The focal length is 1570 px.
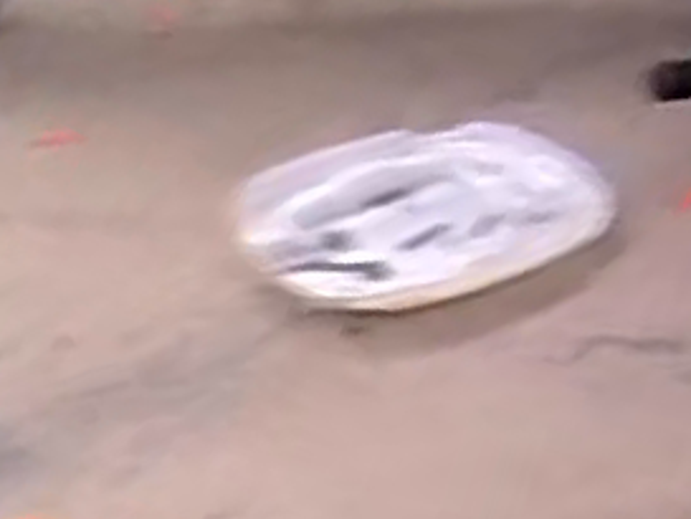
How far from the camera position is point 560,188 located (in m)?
1.584

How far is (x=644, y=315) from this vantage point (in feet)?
4.581

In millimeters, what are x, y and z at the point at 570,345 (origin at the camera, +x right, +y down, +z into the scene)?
(198, 76, 1374)

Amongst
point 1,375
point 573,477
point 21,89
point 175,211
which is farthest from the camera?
point 21,89

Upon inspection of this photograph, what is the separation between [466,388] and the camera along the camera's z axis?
4.386 ft

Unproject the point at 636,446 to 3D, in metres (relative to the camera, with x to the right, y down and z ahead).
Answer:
(0.240, 0.155, 1.289)

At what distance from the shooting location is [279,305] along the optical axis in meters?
1.389

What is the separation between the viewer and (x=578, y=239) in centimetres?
143.9

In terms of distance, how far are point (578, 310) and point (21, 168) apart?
60.5 cm

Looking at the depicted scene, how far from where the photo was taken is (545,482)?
4.108ft

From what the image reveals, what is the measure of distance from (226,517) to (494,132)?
1.977ft

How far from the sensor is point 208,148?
5.845ft

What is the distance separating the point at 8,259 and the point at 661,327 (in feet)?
1.963

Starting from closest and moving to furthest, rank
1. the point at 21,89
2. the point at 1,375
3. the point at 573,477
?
the point at 573,477 → the point at 1,375 → the point at 21,89

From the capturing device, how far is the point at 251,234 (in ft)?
4.754

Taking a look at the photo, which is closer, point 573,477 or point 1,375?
point 573,477

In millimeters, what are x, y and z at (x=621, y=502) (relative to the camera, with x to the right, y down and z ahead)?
(217, 191, 1232)

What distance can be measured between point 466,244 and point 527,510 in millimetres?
341

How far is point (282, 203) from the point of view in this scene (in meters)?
1.509

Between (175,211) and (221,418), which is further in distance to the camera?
(175,211)

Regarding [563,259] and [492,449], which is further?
[563,259]

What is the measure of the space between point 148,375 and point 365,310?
20.0cm

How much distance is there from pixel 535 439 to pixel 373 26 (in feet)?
2.510
